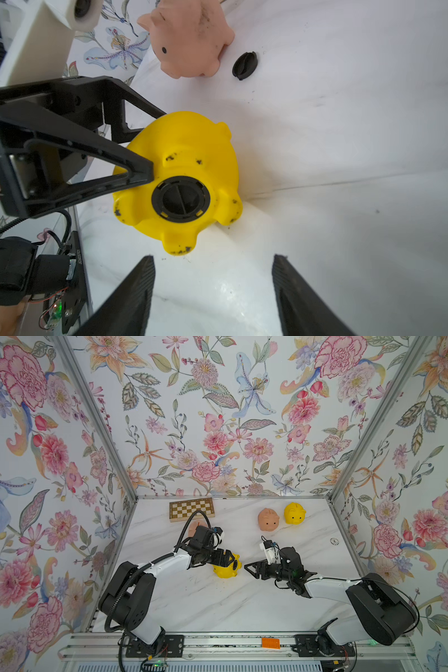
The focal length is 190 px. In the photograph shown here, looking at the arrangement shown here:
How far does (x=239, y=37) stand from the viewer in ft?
0.901

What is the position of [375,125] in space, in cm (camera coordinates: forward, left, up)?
(13.9, -10.6, 2.8)

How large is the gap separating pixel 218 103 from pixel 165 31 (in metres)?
0.103

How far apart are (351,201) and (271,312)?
0.093 m

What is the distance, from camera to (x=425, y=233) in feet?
0.363

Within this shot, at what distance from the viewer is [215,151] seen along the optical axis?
0.145m

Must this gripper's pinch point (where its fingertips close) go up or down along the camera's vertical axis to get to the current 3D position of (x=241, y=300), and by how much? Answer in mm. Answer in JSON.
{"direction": "down", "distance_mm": 54}

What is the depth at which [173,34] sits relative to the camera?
0.220 m

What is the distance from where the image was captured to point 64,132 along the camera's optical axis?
93mm

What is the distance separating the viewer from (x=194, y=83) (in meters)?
0.314

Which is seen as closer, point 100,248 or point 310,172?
point 310,172

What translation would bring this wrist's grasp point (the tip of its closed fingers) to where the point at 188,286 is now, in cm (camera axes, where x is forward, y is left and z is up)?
(9.8, 3.2, -6.6)

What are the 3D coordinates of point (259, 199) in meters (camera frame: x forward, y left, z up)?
(0.176, -0.032, -0.027)

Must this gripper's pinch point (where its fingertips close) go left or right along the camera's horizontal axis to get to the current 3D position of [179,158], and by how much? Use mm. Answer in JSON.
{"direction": "left", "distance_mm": 24}

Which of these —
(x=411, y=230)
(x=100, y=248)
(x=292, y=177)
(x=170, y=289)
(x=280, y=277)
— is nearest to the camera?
(x=280, y=277)

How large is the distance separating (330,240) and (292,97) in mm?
123

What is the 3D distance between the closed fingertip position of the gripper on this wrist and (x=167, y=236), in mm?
66

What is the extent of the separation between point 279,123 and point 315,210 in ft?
0.274

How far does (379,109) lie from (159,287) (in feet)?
0.863

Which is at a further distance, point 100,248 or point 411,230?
point 100,248

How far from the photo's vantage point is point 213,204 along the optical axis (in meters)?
0.145

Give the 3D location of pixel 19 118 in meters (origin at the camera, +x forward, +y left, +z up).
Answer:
(0.081, 0.097, 0.022)

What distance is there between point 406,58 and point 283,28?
0.133 metres

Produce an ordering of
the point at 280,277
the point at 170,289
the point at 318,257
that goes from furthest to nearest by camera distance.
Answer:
1. the point at 170,289
2. the point at 318,257
3. the point at 280,277

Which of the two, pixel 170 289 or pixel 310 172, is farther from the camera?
pixel 170 289

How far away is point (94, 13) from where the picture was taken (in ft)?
0.412

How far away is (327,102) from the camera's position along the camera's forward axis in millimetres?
165
